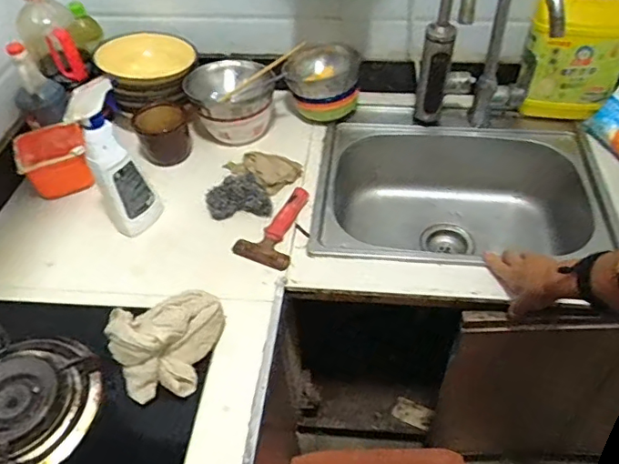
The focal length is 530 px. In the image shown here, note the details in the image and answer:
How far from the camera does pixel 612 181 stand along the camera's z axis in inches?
39.34

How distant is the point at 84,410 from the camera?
2.302 ft

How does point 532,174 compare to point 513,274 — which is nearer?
point 513,274

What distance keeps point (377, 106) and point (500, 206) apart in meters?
0.343

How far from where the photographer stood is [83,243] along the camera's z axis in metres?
0.924

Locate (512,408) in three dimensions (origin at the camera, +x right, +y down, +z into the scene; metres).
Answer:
(0.532, 0.463, 1.371)

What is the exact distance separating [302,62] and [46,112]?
502 mm

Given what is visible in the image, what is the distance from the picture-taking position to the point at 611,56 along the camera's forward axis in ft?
3.190

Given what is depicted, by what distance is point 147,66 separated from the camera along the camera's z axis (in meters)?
1.084

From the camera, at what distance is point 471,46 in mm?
1075

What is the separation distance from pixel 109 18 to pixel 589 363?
4.547 feet

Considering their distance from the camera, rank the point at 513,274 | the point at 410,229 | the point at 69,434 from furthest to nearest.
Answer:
the point at 410,229 > the point at 513,274 > the point at 69,434

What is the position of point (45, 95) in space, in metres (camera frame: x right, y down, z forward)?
(-0.491, -0.253, 1.001)

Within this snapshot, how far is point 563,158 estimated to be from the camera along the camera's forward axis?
40.76 inches

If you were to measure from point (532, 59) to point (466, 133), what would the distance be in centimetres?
18.5

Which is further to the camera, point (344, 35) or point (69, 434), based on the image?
point (344, 35)

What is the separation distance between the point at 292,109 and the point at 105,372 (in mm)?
657

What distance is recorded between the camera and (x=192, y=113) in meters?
1.029

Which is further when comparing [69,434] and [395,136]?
[395,136]

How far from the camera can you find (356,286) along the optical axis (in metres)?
0.812

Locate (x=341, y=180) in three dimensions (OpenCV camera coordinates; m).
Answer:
(0.070, -0.111, 1.139)

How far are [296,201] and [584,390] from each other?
94.9 centimetres

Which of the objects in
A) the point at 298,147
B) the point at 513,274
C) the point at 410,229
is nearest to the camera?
the point at 513,274
